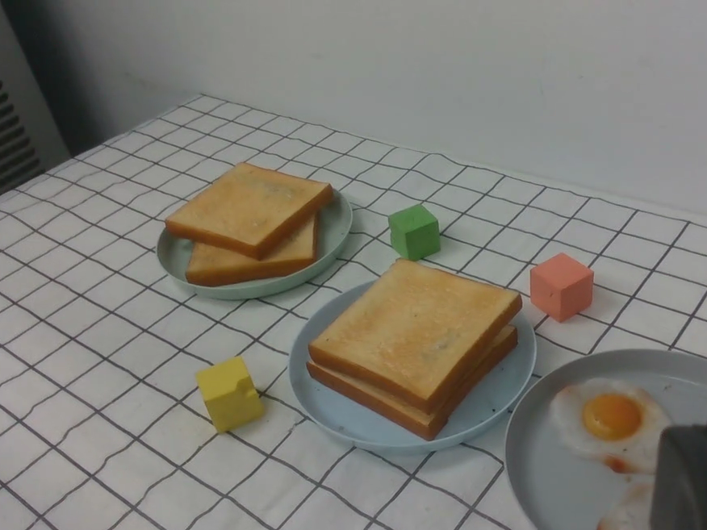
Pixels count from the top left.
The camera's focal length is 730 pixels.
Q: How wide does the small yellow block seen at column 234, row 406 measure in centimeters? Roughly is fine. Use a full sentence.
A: The small yellow block seen at column 234, row 406 has a width of 4 centimetres.
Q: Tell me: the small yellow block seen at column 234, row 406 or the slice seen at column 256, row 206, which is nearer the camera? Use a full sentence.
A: In the depth comparison of the small yellow block seen at column 234, row 406 and the slice seen at column 256, row 206, the closer one is the small yellow block.
